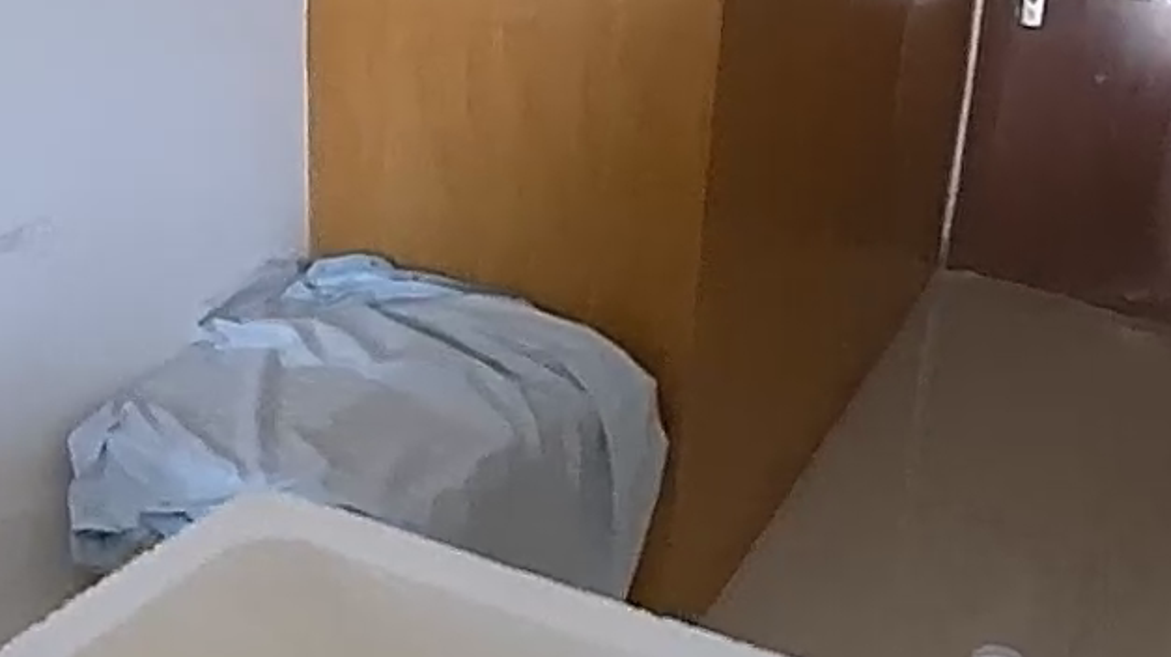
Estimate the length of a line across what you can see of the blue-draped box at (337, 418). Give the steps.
Real size ~ 67.7 cm
Edge pixels: (94, 407), (665, 434)
Apparent size = sqrt((665 - 94)**2 + (434 - 407)**2) = 572 px
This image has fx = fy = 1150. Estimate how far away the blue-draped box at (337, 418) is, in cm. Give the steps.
Depth = focal length * real size / apparent size = 1150 * 67.7 / 572 = 136.1 cm
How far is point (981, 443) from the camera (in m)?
2.45
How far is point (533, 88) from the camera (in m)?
1.33
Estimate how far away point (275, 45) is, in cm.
137.4
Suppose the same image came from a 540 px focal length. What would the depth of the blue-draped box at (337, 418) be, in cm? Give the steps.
Depth = focal length * real size / apparent size = 540 * 67.7 / 572 = 63.9 cm
